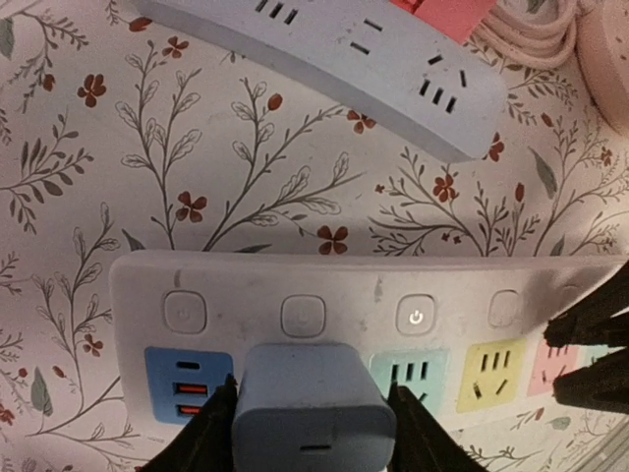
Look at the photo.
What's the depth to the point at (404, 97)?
Close to 11 centimetres.
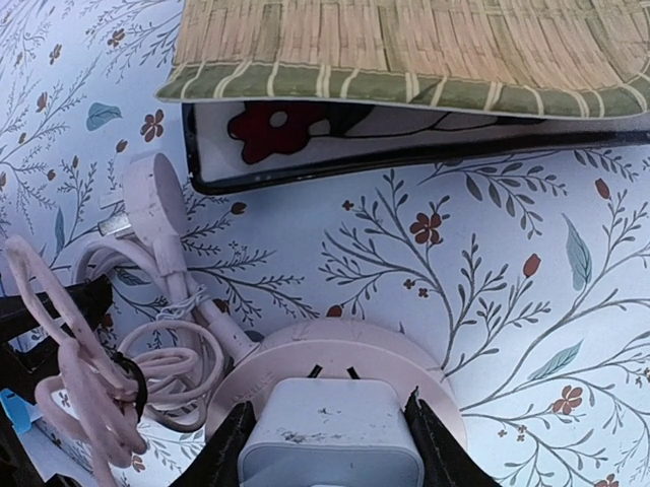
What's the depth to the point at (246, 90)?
Close to 10 centimetres.
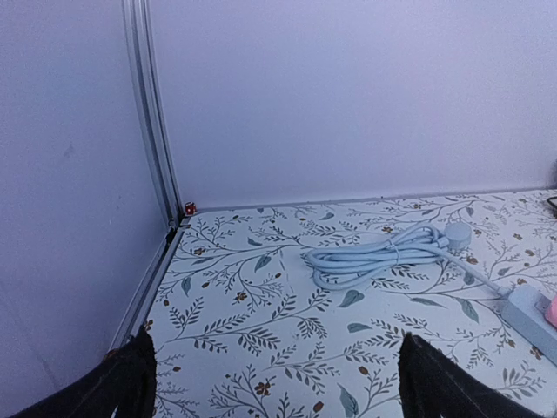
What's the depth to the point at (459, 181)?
Close to 49 centimetres.
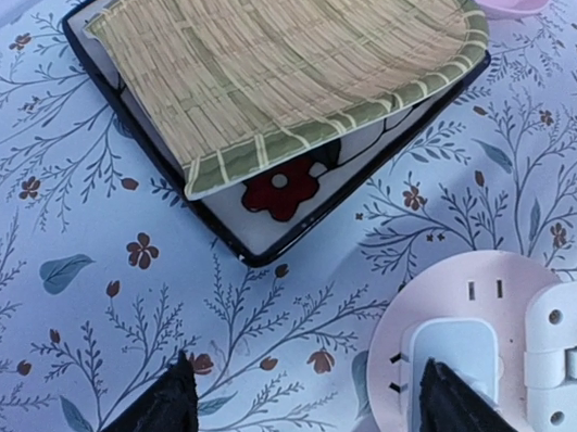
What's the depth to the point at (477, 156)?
Close to 20 centimetres.
